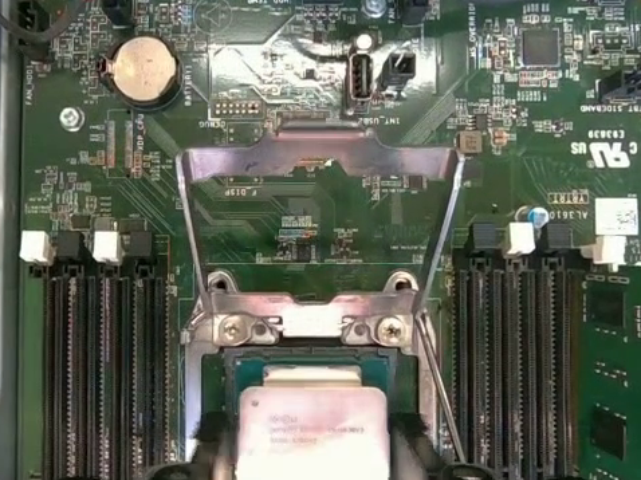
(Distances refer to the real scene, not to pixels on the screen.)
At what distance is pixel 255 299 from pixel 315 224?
29 millimetres

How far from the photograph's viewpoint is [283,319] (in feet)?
0.516

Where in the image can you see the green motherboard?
[297, 73]

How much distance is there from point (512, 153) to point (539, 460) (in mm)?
93

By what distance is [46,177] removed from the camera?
15.9 centimetres

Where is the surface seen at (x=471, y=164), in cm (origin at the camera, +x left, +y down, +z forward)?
(-4.6, -2.3, 16.6)

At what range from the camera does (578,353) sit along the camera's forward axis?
160mm

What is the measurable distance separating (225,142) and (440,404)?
4.04 inches

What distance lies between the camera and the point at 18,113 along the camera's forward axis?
0.158m

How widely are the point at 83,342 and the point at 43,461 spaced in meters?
0.038

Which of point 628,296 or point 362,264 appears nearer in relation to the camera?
point 628,296

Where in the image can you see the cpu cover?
[317, 153]

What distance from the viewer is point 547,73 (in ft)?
0.554

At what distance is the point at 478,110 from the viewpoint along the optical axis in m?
0.167

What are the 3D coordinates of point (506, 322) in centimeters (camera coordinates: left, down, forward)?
(-5.5, 2.5, 16.4)

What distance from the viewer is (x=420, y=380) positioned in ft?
0.536

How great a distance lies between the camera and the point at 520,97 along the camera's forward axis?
0.552ft
